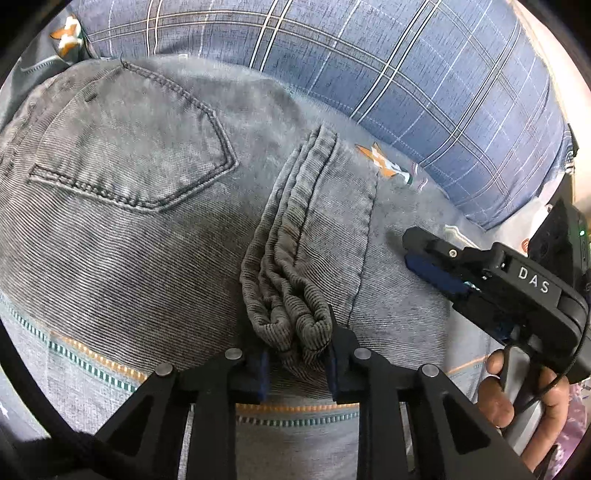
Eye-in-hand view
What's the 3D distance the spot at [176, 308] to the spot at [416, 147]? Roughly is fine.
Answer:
About 39 cm apart.
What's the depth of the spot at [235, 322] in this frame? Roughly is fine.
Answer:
11 cm or so.
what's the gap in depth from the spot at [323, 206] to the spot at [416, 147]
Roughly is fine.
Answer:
About 16 cm further away.
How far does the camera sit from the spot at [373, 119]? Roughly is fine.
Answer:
It's roughly 28 cm from the lens.
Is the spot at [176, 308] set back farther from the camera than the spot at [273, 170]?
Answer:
no
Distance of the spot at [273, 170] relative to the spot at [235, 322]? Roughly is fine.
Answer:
11 cm or so.
